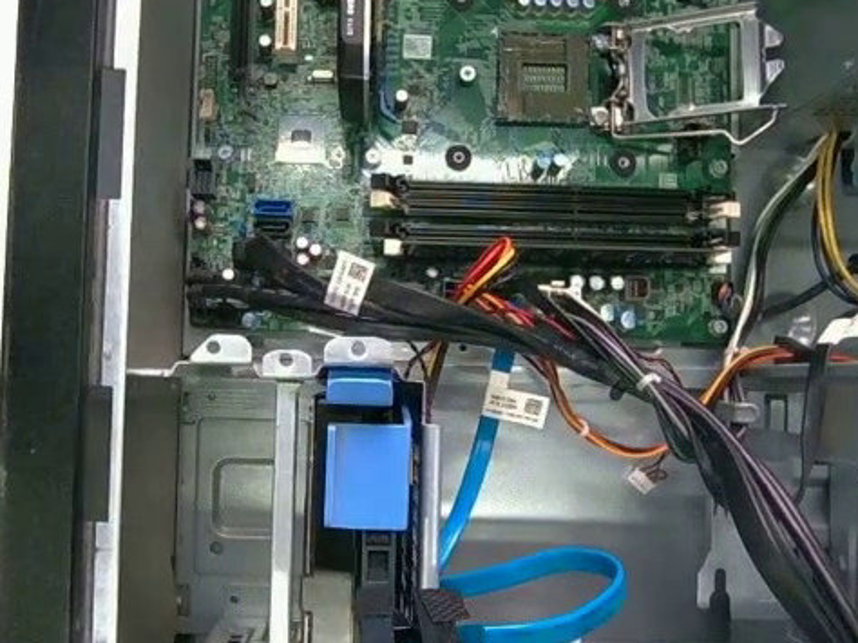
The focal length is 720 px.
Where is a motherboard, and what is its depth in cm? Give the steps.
Location: (424, 93)
Endpoints: (198, 99), (720, 124)
Span in the image = sqrt((720 - 198)**2 + (124 - 99)**2) = 523 px
Actual span ~ 23.4 cm
Distance = focal length * actual span / span in the image = 720 * 23.4 / 523 = 32.2 cm
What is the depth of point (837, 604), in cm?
20.8
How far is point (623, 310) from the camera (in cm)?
31.8
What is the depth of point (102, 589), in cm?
16.7
